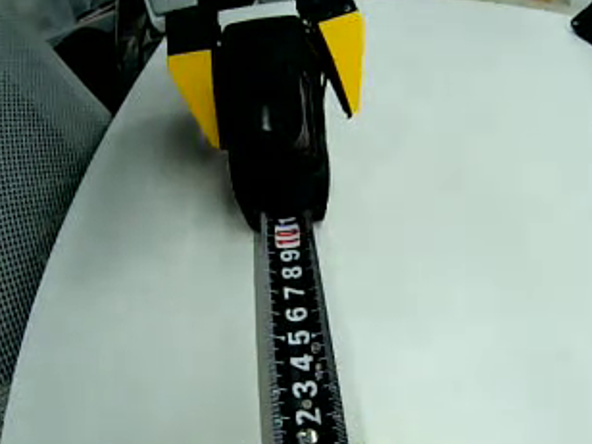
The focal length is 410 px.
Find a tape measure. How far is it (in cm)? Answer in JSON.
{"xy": [304, 393], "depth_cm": 13.2}
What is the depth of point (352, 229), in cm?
19.7
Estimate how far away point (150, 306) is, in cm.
17.4
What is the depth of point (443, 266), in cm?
18.0
